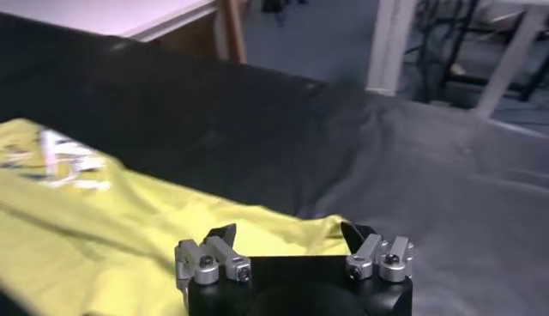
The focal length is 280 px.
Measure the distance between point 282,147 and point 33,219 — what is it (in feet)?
1.068

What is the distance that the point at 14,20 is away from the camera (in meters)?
0.949

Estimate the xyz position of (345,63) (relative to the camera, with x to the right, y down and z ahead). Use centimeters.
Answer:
(60.4, -86.3, 246.1)

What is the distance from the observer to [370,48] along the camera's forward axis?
2679mm

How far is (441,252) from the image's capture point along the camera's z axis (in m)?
0.296

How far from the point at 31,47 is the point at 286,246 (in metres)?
0.917

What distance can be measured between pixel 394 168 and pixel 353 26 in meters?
3.218

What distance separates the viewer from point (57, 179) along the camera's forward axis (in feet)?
1.250

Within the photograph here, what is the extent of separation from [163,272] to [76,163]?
0.234 m

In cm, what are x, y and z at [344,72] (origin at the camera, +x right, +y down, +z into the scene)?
(56.8, -75.0, 234.3)

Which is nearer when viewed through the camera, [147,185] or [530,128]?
[147,185]

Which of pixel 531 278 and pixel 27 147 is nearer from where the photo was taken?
pixel 531 278

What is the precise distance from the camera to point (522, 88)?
1.888m

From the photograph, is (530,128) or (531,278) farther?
(530,128)

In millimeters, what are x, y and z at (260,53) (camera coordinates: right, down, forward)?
(-150, -1034, 2671)

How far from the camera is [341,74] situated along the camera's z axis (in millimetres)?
2332

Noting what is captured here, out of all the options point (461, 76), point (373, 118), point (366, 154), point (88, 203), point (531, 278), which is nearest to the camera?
point (531, 278)

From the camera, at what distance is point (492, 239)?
304 millimetres

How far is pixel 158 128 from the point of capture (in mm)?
475

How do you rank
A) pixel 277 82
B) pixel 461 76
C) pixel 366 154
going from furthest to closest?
pixel 461 76 → pixel 277 82 → pixel 366 154

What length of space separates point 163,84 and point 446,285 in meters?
0.578

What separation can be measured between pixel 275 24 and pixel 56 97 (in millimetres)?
3069

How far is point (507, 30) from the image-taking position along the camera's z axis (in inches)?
101.15
